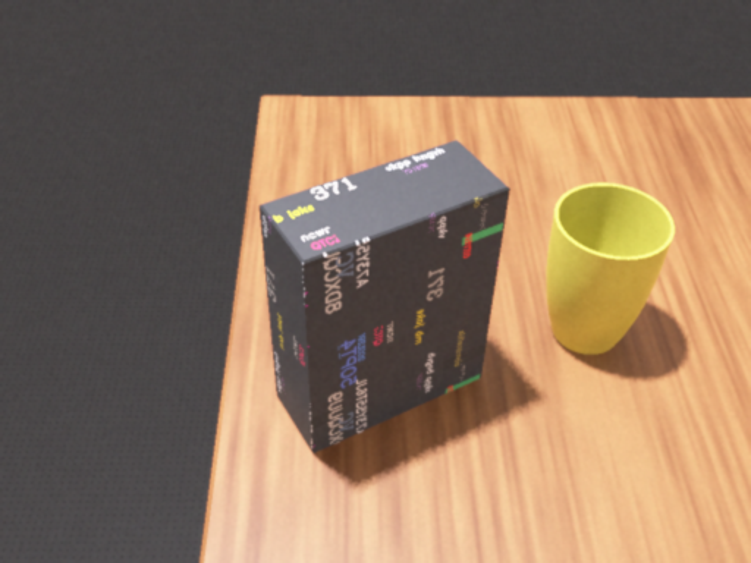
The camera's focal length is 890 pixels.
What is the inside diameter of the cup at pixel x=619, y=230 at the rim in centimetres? 4.7
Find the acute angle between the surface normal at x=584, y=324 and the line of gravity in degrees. 80
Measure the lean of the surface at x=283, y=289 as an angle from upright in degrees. 0
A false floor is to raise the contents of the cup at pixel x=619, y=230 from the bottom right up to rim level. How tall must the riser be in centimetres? 6.2
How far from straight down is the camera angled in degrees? 46
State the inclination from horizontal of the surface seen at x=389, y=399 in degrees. 90
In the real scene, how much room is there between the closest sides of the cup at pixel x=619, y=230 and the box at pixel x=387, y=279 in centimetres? 3.6
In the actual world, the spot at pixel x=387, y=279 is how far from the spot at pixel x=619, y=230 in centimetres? 13.8
